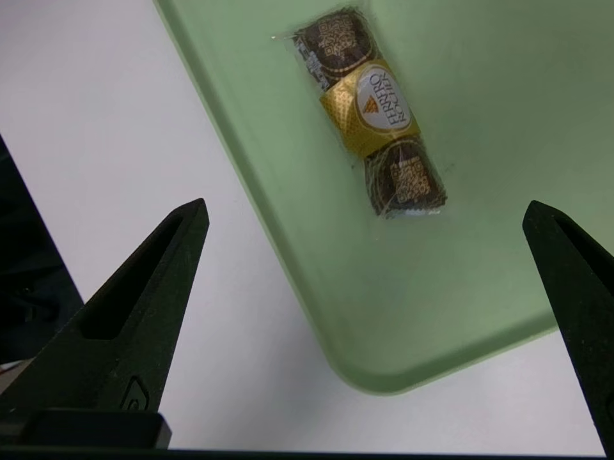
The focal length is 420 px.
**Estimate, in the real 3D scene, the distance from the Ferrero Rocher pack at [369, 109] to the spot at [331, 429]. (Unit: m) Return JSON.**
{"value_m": 0.20}

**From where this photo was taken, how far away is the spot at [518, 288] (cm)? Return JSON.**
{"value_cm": 24}

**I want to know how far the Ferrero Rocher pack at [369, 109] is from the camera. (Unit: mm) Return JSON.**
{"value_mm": 212}

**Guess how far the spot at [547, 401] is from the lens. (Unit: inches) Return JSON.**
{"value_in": 10}

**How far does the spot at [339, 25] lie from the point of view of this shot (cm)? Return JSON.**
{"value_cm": 22}

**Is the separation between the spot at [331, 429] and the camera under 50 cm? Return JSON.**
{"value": true}

